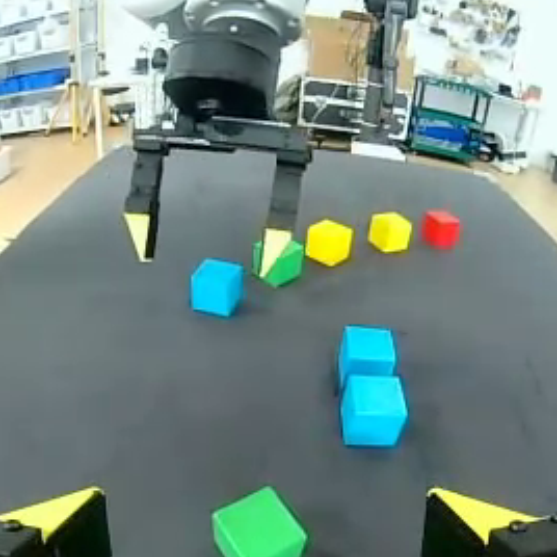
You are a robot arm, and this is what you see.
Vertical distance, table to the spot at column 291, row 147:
0.119m
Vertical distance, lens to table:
0.202m
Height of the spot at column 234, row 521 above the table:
0.031m
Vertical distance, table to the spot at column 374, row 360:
0.027m
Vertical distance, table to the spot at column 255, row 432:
0.000m
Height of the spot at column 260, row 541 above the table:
0.031m
